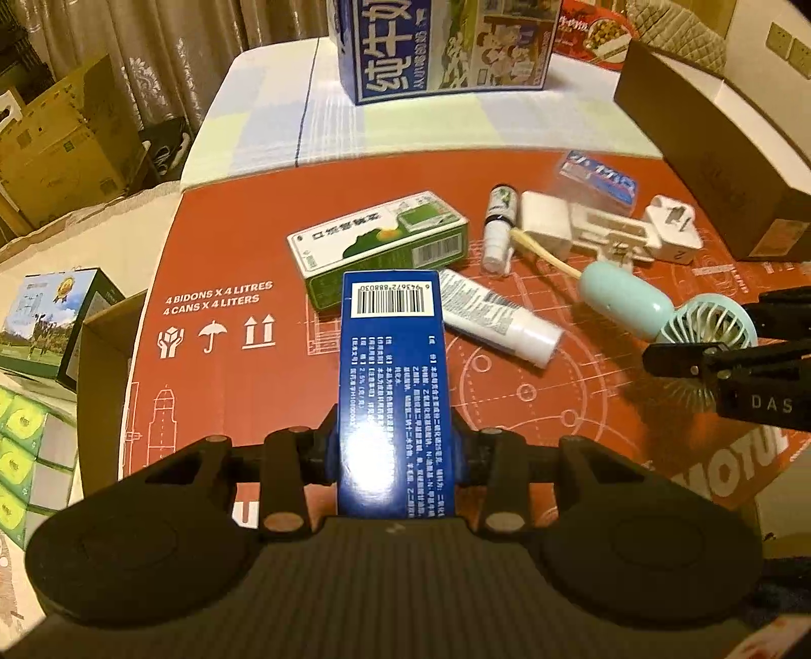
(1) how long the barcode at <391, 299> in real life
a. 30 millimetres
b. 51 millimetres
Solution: a.
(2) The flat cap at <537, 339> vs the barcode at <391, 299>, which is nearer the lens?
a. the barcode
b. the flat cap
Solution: a.
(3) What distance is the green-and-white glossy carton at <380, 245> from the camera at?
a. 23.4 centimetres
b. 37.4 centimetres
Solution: a.
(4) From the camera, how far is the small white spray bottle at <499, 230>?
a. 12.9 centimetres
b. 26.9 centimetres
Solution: b.
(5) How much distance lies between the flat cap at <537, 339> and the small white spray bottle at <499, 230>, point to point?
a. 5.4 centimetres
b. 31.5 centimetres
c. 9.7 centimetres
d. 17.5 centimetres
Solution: c.
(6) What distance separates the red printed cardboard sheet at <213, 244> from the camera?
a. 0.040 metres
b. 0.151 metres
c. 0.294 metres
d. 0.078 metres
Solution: c.
